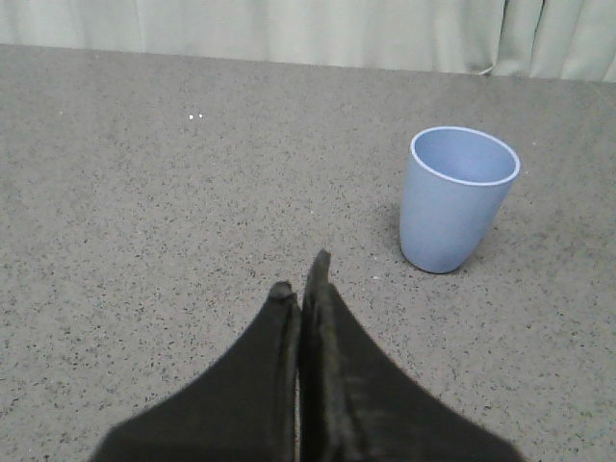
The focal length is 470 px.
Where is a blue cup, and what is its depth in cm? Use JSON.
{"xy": [463, 172], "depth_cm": 39.3}
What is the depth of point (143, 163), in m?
0.498
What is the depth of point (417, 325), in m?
0.357
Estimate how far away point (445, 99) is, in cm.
65.4
